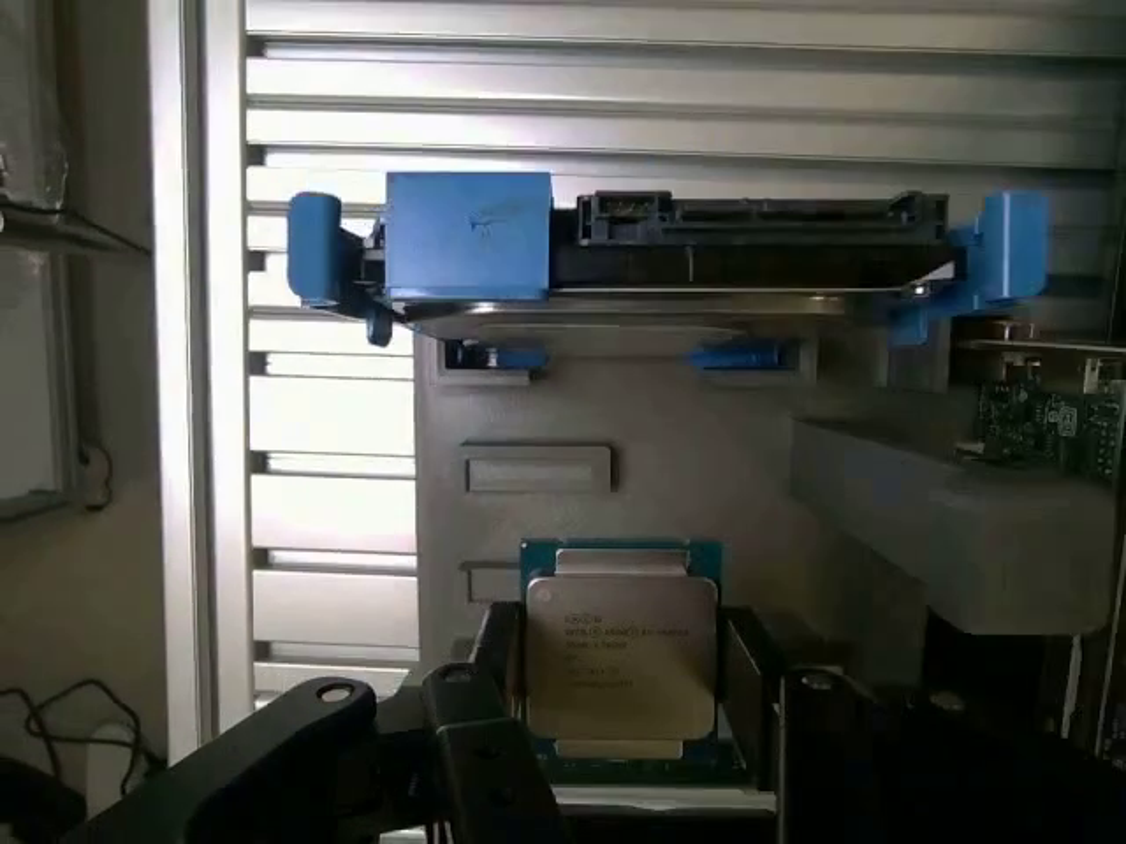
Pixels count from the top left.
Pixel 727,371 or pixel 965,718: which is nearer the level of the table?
pixel 727,371
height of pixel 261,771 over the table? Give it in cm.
19.5 cm
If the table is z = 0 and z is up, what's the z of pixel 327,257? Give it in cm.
16.5 cm
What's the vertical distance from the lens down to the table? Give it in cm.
27.0 cm
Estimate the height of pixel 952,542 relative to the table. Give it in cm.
13.6 cm
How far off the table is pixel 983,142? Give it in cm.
0.0 cm
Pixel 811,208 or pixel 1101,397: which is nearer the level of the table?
pixel 1101,397
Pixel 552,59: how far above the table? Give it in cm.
0.0 cm
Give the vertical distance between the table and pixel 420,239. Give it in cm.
16.0 cm
